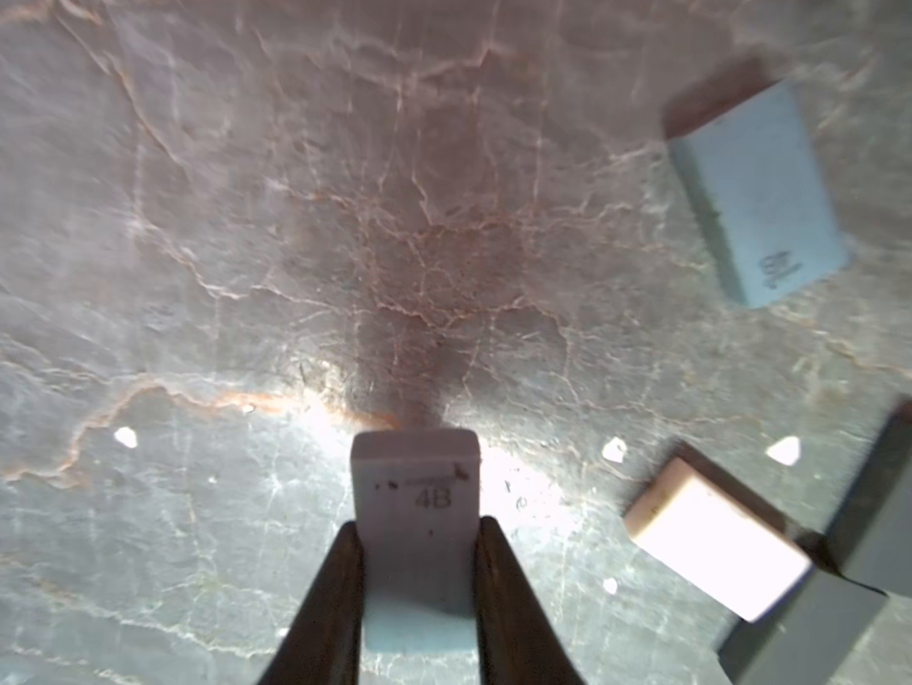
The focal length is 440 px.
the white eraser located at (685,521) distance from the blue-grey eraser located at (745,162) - 8.9 cm
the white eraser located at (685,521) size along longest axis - 4.7 cm
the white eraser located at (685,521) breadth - 2.5 cm
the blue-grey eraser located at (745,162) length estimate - 4.4 cm
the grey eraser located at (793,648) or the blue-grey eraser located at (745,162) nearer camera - the blue-grey eraser
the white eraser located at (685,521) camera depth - 11.9 cm
